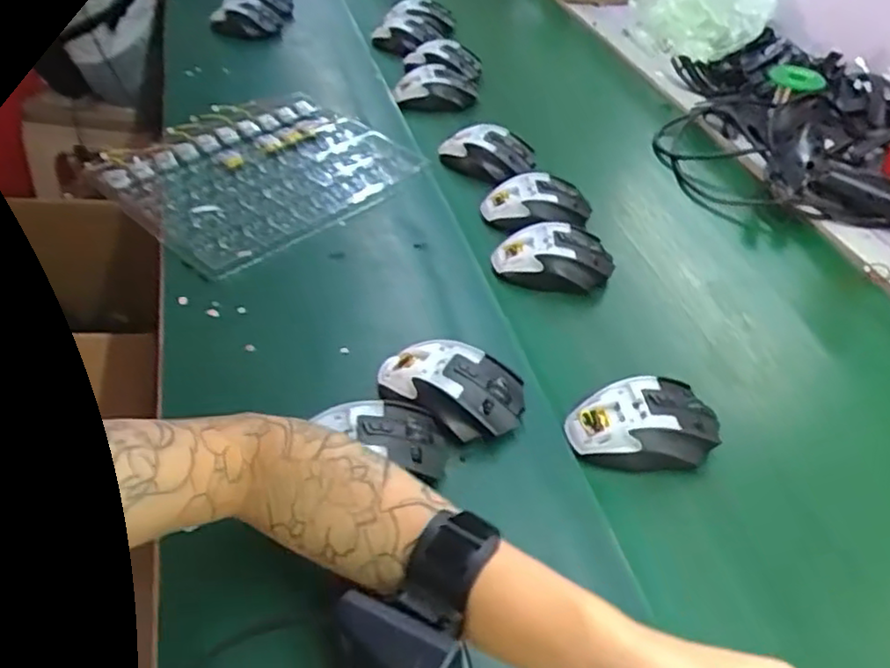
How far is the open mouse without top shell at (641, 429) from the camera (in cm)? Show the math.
Endpoints: (563, 425), (719, 425)
Real size: about 12.2 cm
Size in pixels = 719 - 563 = 156 px
Focal length: about 690 px
Distance from the camera = focal length * real size / size in pixels = 690 * 12.2 / 156 = 54.0 cm
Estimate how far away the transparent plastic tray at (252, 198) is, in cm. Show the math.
Endpoints: (82, 176), (420, 163)
Real size: about 38.8 cm
Size in pixels = sqrt((420 - 82)^2 + (176 - 163)^2) = 338 px
Distance from the camera = focal length * real size / size in pixels = 690 * 38.8 / 338 = 79.2 cm
